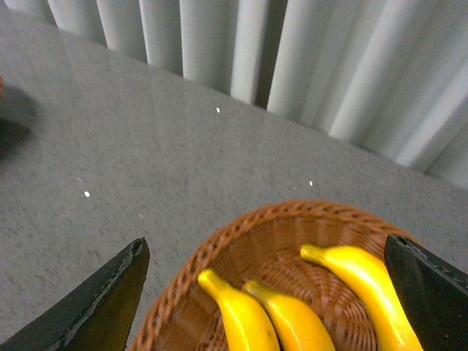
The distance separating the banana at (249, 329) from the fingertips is 15.7 cm.
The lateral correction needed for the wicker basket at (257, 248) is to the right.
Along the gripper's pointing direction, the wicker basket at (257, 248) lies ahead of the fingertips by 14.3 cm.
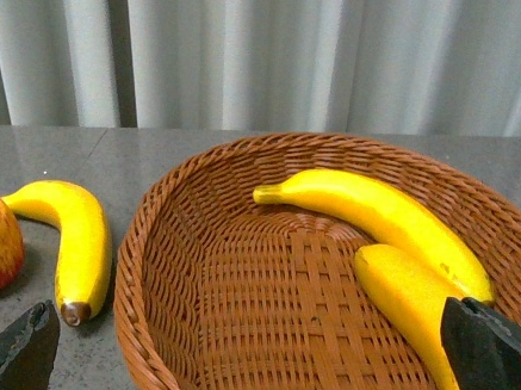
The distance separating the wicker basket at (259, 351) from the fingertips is 19.5 cm.
